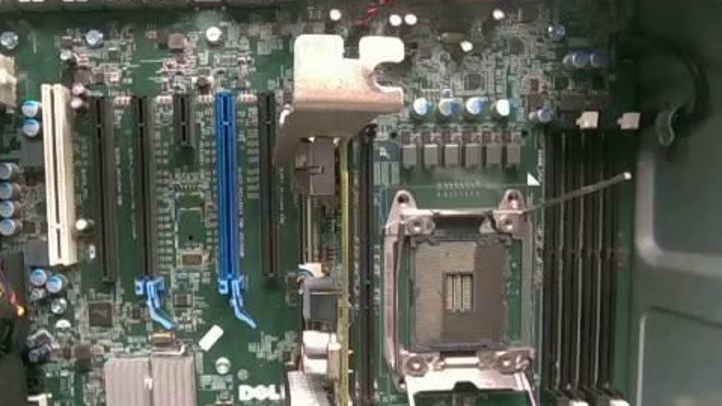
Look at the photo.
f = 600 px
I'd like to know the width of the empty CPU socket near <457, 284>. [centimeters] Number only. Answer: 5.0
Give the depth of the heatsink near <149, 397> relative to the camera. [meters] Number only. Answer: 0.299
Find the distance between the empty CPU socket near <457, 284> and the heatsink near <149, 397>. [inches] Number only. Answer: 6.5
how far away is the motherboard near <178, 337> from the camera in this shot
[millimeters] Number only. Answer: 302
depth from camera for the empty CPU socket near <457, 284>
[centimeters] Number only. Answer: 30.2
